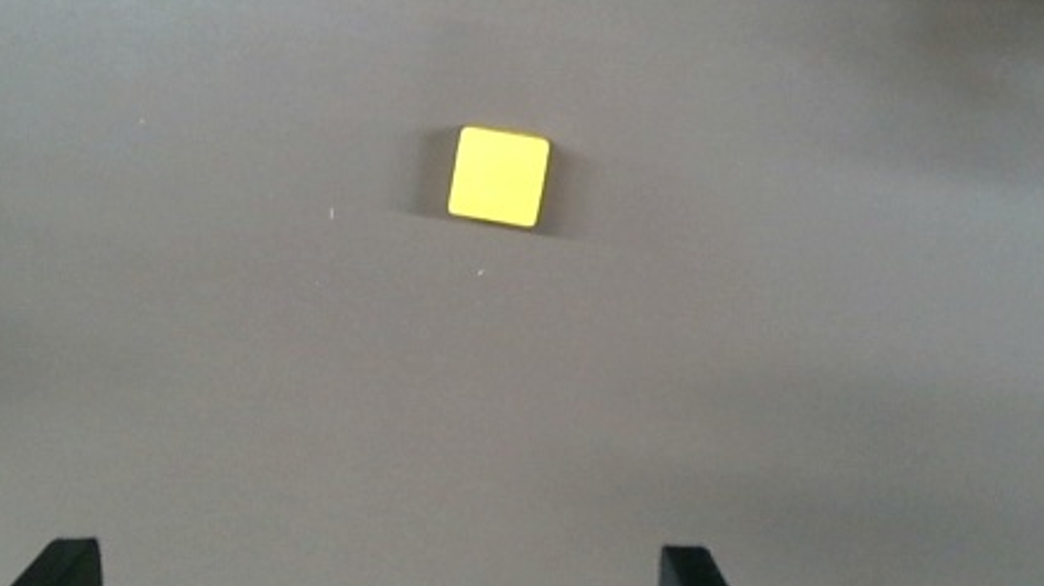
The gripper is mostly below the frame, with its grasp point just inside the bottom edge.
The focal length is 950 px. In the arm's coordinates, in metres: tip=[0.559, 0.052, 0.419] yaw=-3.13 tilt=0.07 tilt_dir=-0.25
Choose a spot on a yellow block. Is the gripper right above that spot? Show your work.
Yellow block: at (501, 175)
Spot straight below the gripper: (476, 254)
Offset right in the picture ≈ 0.016 m
Offset up in the picture ≈ 0.051 m
Picture right, in the arm's axes = (cos(yaw), sin(yaw)) = (cos(-3.13), sin(-3.13)) = (-1.000, -0.012)
Picture up, in the arm's axes = (-sin(yaw), cos(yaw)) = (0.012, -1.000)
Move = offset right * picture right + offset up * picture up = 0.016 * (-1.000, -0.012) + 0.051 * (0.012, -1.000) = (-0.015, -0.051) m
Target = tip + move = (0.559, 0.052) + (-0.015, -0.051) = (0.544, 0.001) m
Distance to move = sqrt((-0.015)^2 + (-0.051)^2) = 0.053 m
Lined up (within 0.02 m)? 0.053 >= 0.02, so no
